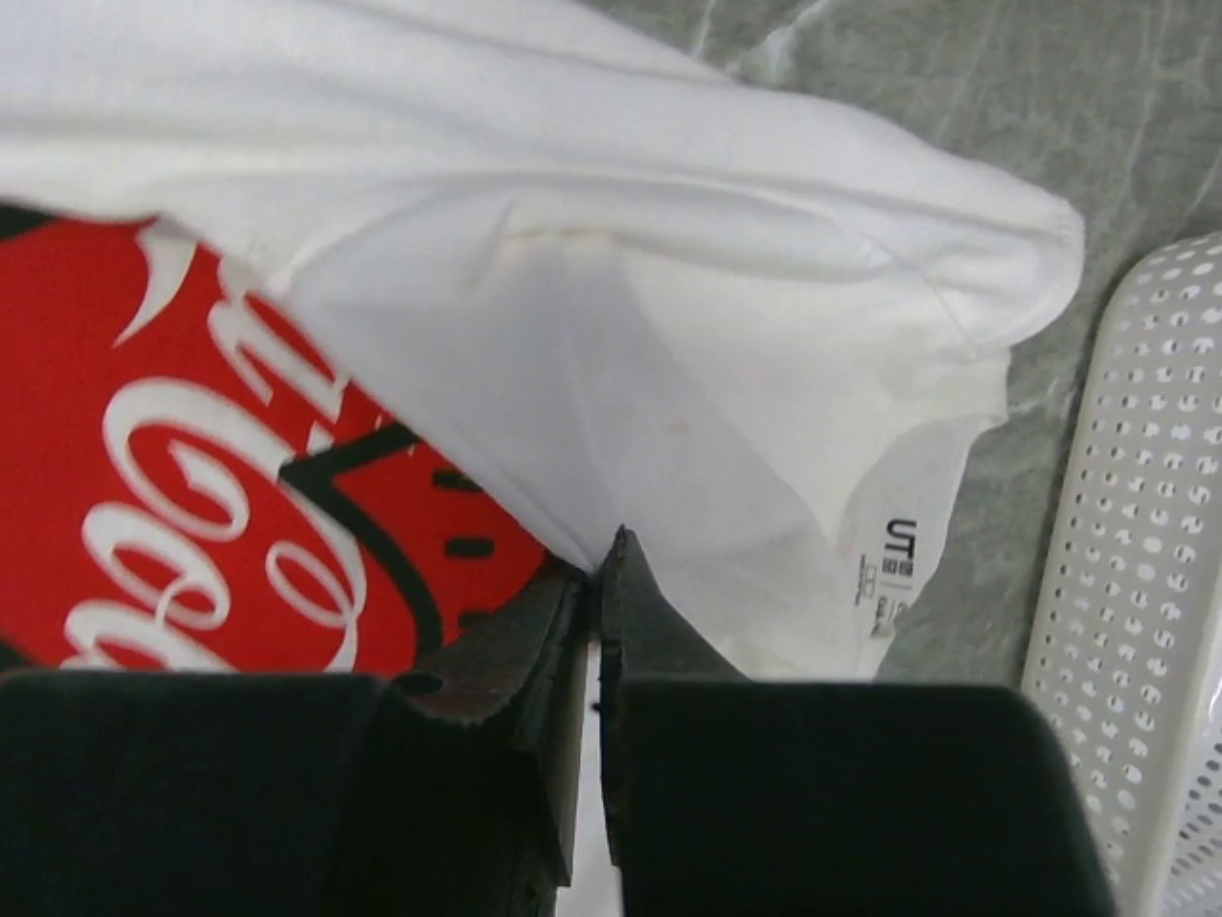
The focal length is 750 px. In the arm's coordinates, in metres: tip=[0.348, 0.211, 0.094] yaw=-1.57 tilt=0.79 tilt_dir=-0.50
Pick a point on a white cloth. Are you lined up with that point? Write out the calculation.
White cloth: at (697, 310)
Where the gripper would land if lowered straight down: (503, 477)
Gap right in the image: about 0.065 m
Gap up in the image: about 0.045 m
Image right, in the arm's axes = (cos(yaw), sin(yaw)) = (cos(-1.57), sin(-1.57)) = (0.001, -1.000)
Image up, in the arm's axes = (-sin(yaw), cos(yaw)) = (1.000, 0.001)
Move = gap right * image right + gap up * image up = 0.065 * (0.001, -1.000) + 0.045 * (1.000, 0.001) = (0.045, -0.065) m
Target = tip + move = (0.348, 0.211) + (0.045, -0.065) = (0.393, 0.146) m
Length of the move = sqrt(0.045^2 + (-0.065)^2) = 0.079 m
Lined up (within 0.02 m)? 0.079 >= 0.02, so no
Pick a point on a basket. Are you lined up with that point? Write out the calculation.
Basket: at (1121, 673)
Where the gripper would land if lowered straight down: (503, 477)
Gap right in the image: about 0.246 m
Gap up in the image: about -0.100 m
Image right, in the arm's axes = (cos(yaw), sin(yaw)) = (cos(-1.57), sin(-1.57)) = (0.001, -1.000)
Image up, in the arm's axes = (-sin(yaw), cos(yaw)) = (1.000, 0.001)
Move = gap right * image right + gap up * image up = 0.246 * (0.001, -1.000) + (-0.100) * (1.000, 0.001) = (-0.100, -0.246) m
Target = tip + move = (0.348, 0.211) + (-0.100, -0.246) = (0.248, -0.035) m
Length of the move = sqrt((-0.100)^2 + (-0.246)^2) = 0.266 m
Lined up (within 0.02 m)? 0.266 >= 0.02, so no
